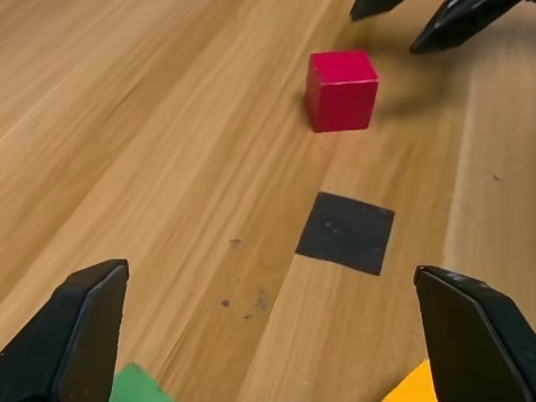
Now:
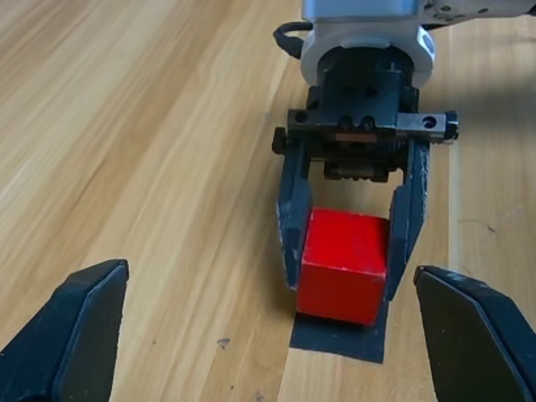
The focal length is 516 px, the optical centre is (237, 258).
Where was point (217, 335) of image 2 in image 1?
[230, 236]
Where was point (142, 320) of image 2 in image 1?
[162, 217]
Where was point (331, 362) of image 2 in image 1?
[331, 269]
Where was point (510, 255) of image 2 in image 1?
[511, 201]
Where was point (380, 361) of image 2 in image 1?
[377, 273]
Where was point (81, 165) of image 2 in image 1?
[117, 83]
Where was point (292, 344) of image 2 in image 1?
[297, 250]
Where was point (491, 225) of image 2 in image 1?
[497, 175]
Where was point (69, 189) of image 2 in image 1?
[104, 102]
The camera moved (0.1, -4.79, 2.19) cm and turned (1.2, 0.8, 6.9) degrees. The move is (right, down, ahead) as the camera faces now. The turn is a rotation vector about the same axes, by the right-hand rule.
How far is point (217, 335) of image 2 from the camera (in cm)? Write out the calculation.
In image 1: (230, 236)
Lens distortion: small
Without the rotation = (230, 236) rotated by (-1.2, -0.8, -6.9) degrees = (221, 248)
Disparity in y = 248 − 335 = -87 px
Pixels from centre = 248 − 258 = -10 px
Depth = (focal length × move down − pixels from centre × move ahead) ÷ disparity = (516 × (-4.79) − (-10) × 2.19) ÷ (-87) = (-2471.64 − (-21.9)) ÷ (-87) = -2449.74 ÷ (-87) = 28.2 cm
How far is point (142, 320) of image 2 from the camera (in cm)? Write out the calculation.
In image 1: (162, 217)
Lens distortion: small
Without the rotation = (162, 217) rotated by (-1.2, -0.8, -6.9) degrees = (151, 237)
Disparity in y = 237 − 320 = -83 px
Pixels from centre = 237 − 258 = -21 px
Depth = (focal length × move down − pixels from centre × move ahead) ÷ disparity = (516 × (-4.79) − (-21) × 2.19) ÷ (-83) = (-2471.64 − (-45.99)) ÷ (-83) = -2425.65 ÷ (-83) = 29.2 cm
